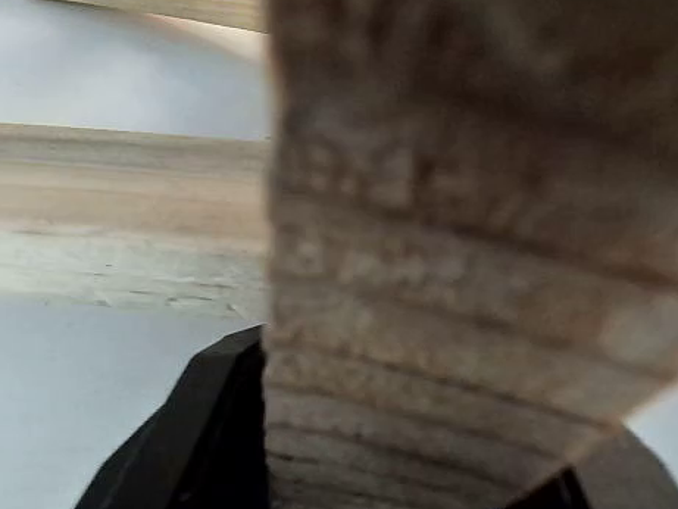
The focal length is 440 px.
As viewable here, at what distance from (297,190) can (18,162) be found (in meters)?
0.14

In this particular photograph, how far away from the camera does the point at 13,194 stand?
128 mm

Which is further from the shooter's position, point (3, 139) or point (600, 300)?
point (3, 139)

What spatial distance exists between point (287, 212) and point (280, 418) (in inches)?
1.17

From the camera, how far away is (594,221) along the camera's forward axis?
0.04m

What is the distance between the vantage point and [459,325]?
4.6 cm

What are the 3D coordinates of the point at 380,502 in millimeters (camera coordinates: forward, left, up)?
(62, -6, -36)

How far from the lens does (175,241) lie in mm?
112

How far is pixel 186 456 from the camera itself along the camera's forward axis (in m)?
0.06

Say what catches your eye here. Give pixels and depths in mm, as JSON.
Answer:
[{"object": "end grain", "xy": [471, 287], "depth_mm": 43}]

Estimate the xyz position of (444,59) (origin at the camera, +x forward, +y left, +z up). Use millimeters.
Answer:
(33, -8, 14)

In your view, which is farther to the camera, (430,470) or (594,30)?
(430,470)

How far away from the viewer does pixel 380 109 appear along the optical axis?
0.04 metres

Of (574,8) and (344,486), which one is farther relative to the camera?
(344,486)

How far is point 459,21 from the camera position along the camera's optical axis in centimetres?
3.2

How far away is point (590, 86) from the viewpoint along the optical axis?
0.104ft
